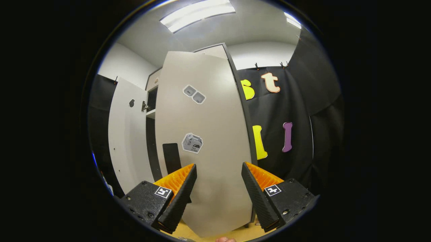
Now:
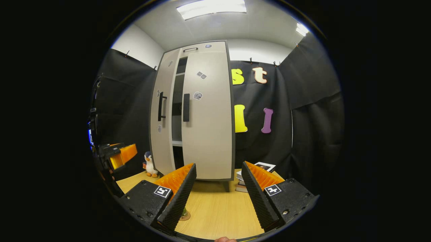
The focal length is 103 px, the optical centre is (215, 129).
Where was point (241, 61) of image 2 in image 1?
[247, 69]
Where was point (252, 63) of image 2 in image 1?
[258, 69]
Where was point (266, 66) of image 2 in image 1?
[274, 69]
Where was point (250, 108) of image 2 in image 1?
[267, 127]
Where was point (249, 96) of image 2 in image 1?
[265, 111]
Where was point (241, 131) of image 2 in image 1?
[262, 158]
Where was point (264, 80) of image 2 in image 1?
[277, 88]
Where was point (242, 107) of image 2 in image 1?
[259, 128]
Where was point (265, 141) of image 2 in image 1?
[287, 159]
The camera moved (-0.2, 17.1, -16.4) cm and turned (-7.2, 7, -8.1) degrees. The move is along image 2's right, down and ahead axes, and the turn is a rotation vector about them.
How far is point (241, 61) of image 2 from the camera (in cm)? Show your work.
Same point in image 1: (247, 69)
Lens distortion: too large to triangulate
Estimated depth: about 96.3 cm
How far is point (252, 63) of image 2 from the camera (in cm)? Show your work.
Same point in image 1: (258, 69)
Lens distortion: too large to triangulate
Estimated depth: about 95.2 cm
